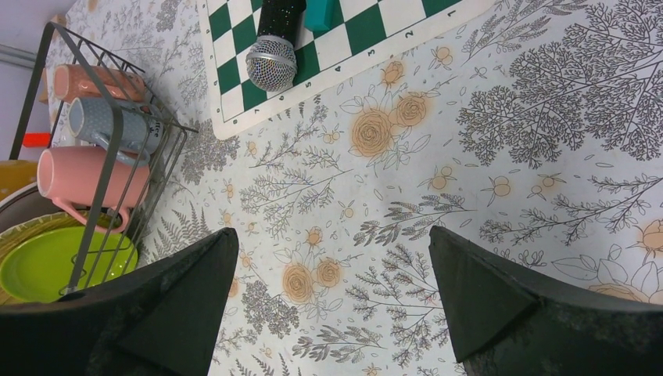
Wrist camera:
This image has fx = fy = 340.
Would an arrow drawn from the gripper pointing away from the grey mug seen at 91,113 aim to the left or right?
right
Does a rightward nudge carry the grey mug seen at 91,113 toward the centre or away from the centre of the image?
toward the centre
If the gripper moved sideways into the pink mug seen at 69,164, which side of the gripper, right or left, would trail behind the contact, as the camera sees it?
right
